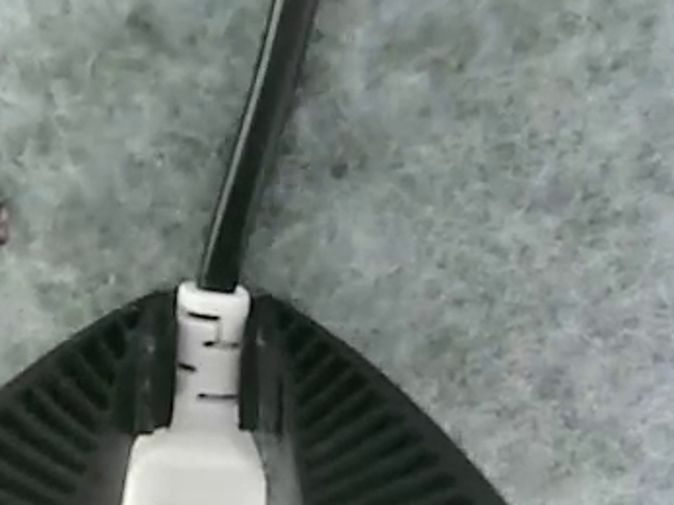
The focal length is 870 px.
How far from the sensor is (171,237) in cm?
11.5

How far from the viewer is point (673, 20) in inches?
4.38

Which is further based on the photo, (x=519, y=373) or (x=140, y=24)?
(x=519, y=373)

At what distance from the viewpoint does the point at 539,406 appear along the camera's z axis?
0.431 ft

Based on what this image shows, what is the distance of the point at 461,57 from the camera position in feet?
0.362

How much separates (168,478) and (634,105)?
7.9 cm

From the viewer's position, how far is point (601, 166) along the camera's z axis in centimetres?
11.8

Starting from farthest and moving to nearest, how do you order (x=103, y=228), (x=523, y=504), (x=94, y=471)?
1. (x=523, y=504)
2. (x=103, y=228)
3. (x=94, y=471)

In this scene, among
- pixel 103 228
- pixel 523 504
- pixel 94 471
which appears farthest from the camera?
pixel 523 504

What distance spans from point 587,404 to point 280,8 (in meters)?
0.073

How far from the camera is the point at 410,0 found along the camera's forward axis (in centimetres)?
10.7

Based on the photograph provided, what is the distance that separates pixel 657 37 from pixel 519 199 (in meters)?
0.026

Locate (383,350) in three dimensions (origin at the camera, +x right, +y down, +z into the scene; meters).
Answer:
(0.006, 0.014, 0.125)

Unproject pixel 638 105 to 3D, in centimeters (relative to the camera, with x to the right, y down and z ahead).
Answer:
(3.8, -1.9, 11.5)

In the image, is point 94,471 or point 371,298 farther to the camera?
point 371,298

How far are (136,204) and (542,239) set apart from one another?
55mm

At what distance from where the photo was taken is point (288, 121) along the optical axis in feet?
0.364

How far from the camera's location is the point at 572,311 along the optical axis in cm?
12.6

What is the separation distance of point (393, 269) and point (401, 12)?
3.4cm

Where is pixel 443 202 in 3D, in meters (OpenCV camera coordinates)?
(0.014, -0.007, 0.118)

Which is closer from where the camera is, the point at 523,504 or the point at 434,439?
the point at 434,439

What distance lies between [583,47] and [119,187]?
0.202ft

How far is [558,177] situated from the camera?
0.387 ft
